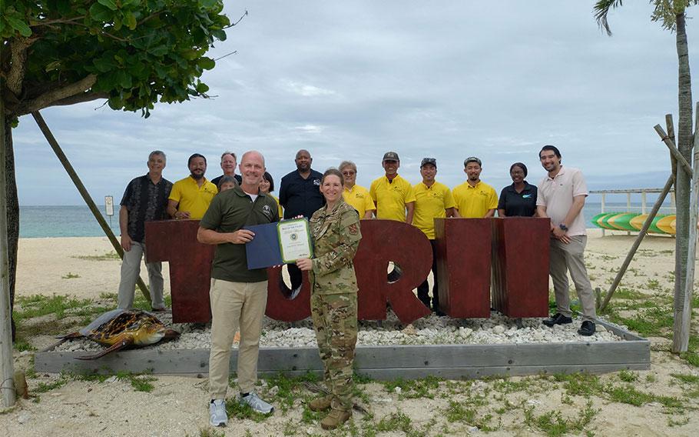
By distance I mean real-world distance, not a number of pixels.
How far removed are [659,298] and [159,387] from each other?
873cm

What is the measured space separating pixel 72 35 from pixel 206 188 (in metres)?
2.57

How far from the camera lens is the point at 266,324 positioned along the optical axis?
22.1 feet

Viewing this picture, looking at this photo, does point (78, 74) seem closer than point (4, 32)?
No

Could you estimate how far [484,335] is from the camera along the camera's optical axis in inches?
232

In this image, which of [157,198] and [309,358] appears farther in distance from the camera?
[157,198]

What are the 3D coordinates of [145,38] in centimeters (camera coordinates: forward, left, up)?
(488, 202, 178)

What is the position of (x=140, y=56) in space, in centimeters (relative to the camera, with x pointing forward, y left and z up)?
(497, 211, 163)

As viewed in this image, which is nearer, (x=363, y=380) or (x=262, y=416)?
(x=262, y=416)

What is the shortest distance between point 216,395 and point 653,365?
478cm

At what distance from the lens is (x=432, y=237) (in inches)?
279

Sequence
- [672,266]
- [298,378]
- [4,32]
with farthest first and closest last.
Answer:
[672,266]
[298,378]
[4,32]

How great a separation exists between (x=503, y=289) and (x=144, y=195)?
5019mm

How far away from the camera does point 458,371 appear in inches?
208

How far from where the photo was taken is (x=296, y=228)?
4156 millimetres

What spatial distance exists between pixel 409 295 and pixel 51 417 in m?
3.89

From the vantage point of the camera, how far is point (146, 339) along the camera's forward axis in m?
5.46

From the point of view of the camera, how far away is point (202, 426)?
165 inches

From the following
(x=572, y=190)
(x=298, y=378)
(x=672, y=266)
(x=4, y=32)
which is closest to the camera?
(x=4, y=32)

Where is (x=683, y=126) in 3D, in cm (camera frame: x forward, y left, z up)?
(637, -431, 119)

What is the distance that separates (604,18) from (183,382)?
353 inches

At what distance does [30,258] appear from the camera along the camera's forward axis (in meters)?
17.4

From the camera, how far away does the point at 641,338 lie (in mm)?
5594
